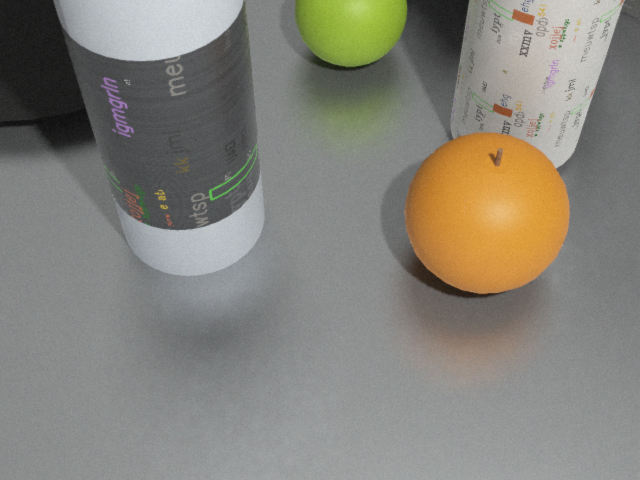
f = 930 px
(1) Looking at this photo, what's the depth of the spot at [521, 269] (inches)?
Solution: Approx. 16.8 in
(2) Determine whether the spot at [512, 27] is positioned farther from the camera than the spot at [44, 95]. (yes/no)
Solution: No
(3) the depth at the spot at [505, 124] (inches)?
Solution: Approx. 18.8 in
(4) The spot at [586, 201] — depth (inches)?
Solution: Approx. 19.8 in
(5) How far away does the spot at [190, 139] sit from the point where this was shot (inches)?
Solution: Approx. 15.6 in
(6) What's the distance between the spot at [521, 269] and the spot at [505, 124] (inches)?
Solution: Approx. 3.5 in
